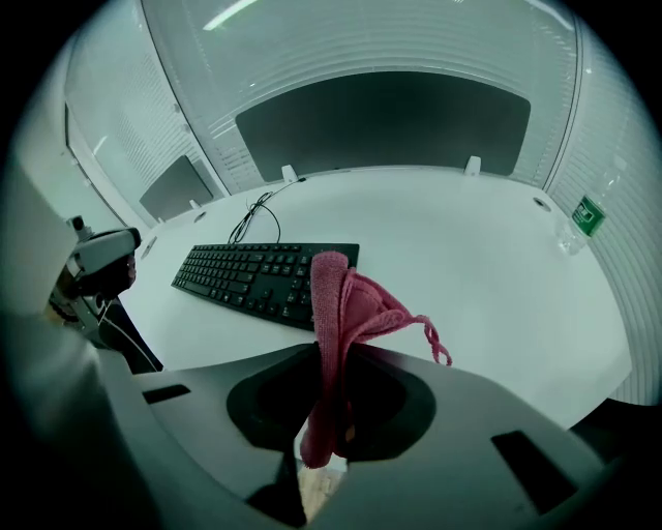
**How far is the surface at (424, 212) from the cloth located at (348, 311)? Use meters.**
0.256 meters

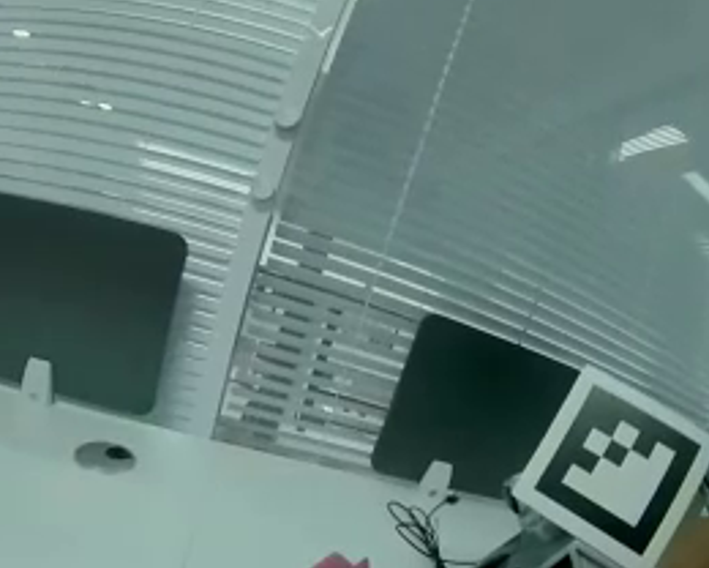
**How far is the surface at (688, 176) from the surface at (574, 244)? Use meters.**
0.306 meters

